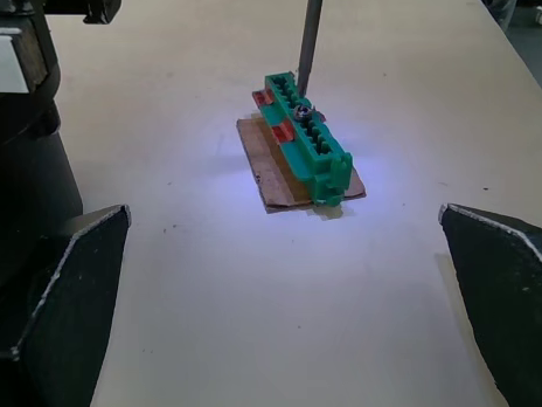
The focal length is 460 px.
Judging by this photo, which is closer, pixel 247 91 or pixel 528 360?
pixel 528 360

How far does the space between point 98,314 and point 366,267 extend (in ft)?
0.20

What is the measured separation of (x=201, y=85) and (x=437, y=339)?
0.383 feet

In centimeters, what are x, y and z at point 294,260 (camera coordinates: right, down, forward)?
(0.6, 1.4, 11.2)

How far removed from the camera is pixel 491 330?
3.27 inches

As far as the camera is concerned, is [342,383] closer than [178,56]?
Yes

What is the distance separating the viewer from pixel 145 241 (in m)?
0.11

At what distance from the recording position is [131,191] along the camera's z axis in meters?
0.13

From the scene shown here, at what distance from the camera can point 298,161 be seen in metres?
0.12

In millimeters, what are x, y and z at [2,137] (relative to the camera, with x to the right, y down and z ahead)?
(-47, -12, 78)

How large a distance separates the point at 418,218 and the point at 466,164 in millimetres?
29

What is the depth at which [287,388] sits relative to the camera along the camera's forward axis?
0.09 meters

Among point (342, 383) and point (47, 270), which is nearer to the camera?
point (47, 270)

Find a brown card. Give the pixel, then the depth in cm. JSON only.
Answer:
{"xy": [278, 186], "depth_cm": 12.9}

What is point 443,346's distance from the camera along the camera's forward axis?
0.10 meters

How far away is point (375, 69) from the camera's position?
0.18 m

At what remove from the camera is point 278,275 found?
109mm
